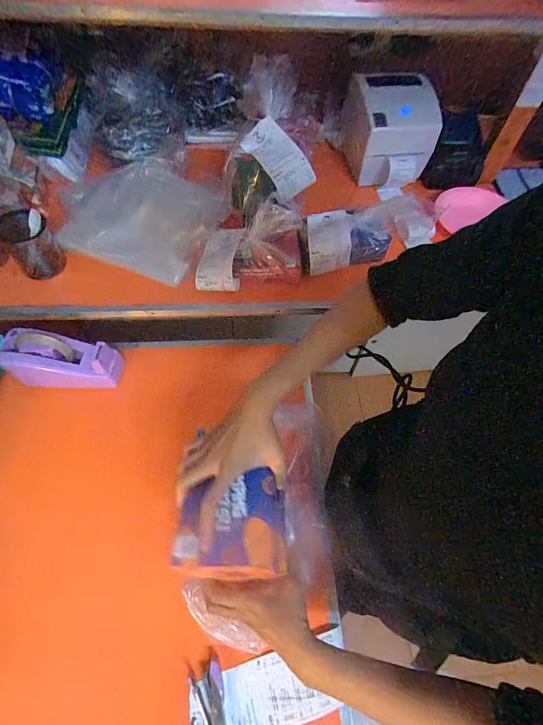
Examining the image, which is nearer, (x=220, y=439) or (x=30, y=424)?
(x=220, y=439)

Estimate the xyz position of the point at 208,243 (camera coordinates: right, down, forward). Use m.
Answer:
(-0.121, -0.231, 0.673)

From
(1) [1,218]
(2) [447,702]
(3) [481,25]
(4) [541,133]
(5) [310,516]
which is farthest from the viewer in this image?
(4) [541,133]

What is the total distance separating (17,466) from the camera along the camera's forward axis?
61.4cm

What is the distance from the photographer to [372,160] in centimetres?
81.6

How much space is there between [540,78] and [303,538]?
3.270 ft

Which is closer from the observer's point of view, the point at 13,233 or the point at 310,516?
the point at 310,516

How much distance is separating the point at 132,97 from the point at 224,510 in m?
0.947

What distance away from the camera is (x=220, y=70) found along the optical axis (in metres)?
0.782

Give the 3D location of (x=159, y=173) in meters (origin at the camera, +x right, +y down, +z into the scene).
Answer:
(-0.238, -0.403, 0.740)

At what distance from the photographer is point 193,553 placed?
380 mm

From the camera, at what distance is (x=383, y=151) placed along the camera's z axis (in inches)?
31.64

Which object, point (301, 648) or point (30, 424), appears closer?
point (301, 648)

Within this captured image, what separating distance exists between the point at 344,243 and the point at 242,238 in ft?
0.653

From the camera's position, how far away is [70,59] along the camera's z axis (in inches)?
30.79

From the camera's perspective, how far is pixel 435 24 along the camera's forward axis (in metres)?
0.633

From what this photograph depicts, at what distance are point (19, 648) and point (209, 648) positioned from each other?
268mm

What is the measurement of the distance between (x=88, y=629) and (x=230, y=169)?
2.713 feet

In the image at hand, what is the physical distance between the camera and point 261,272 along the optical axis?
67.8 cm

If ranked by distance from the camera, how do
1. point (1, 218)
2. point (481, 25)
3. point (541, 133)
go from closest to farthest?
point (481, 25) → point (1, 218) → point (541, 133)

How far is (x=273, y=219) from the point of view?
0.612m

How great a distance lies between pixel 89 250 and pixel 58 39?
48.6cm

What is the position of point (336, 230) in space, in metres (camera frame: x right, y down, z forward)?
(0.128, -0.259, 0.685)
